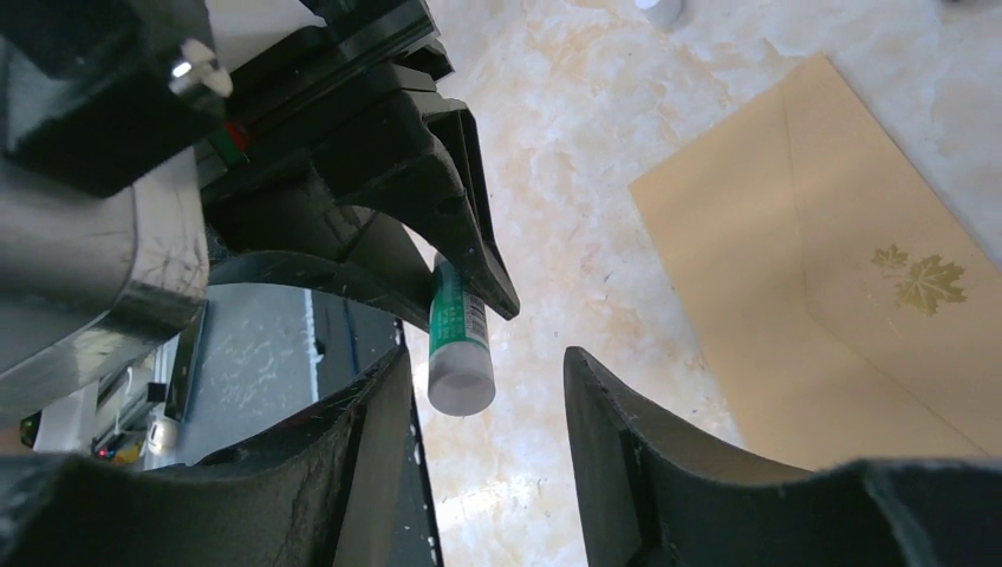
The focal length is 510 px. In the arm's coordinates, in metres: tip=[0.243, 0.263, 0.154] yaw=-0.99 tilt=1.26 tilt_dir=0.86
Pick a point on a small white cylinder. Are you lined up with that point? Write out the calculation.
Small white cylinder: at (461, 369)
Where the gripper would land if lowered straight down: (487, 357)
Offset right in the picture ≈ -0.004 m
Offset up in the picture ≈ -0.004 m
Picture right, in the arm's axes = (cos(yaw), sin(yaw)) = (cos(-0.99), sin(-0.99)) = (0.549, -0.836)
Picture up, in the arm's axes = (-sin(yaw), cos(yaw)) = (0.836, 0.549)
Move = offset right · picture right + offset up · picture up = -0.004 · (0.549, -0.836) + (-0.004) · (0.836, 0.549) = (-0.006, 0.001) m
Target = tip + move = (0.243, 0.263) + (-0.006, 0.001) = (0.237, 0.264) m
Distance to move = √((-0.006)² + 0.001²) = 0.006 m
Lined up (within 0.02 m)? 0.006 < 0.02, so yes
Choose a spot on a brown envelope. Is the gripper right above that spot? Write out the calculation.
Brown envelope: at (837, 280)
Where the gripper would land if lowered straight down: (487, 357)
Offset right in the picture ≈ 0.078 m
Offset up in the picture ≈ 0.042 m
Picture right, in the arm's axes = (cos(yaw), sin(yaw)) = (cos(-0.99), sin(-0.99)) = (0.549, -0.836)
Picture up, in the arm's axes = (-sin(yaw), cos(yaw)) = (0.836, 0.549)
Move = offset right · picture right + offset up · picture up = 0.078 · (0.549, -0.836) + 0.042 · (0.836, 0.549) = (0.078, -0.042) m
Target = tip + move = (0.243, 0.263) + (0.078, -0.042) = (0.321, 0.221) m
Distance to move = √(0.078² + (-0.042)²) = 0.089 m
Lined up (within 0.02 m)? 0.089 ≥ 0.02, so no
